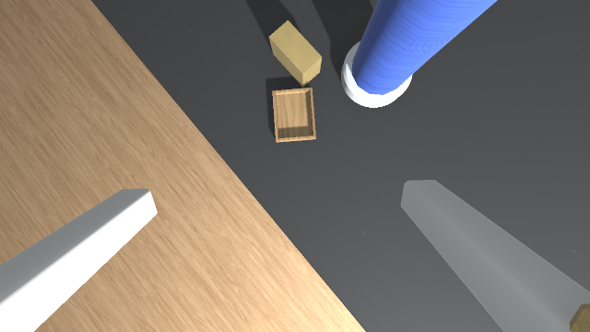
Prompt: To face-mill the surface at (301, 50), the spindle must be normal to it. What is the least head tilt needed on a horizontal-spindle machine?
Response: approx. 90°

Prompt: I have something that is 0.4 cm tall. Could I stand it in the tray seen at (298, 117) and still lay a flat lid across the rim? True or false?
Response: true

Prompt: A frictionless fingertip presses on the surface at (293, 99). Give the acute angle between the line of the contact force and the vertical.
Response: approx. 1°

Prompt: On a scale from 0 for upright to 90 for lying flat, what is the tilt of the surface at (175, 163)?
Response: approx. 90°

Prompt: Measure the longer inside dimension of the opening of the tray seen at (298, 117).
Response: approx. 6.3 cm

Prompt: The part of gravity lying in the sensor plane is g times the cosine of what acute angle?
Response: approx. 86°

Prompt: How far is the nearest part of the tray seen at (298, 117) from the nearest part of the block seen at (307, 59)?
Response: approx. 0.6 cm

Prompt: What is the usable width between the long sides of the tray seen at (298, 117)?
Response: approx. 4.8 cm

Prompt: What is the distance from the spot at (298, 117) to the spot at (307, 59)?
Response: approx. 7.3 cm

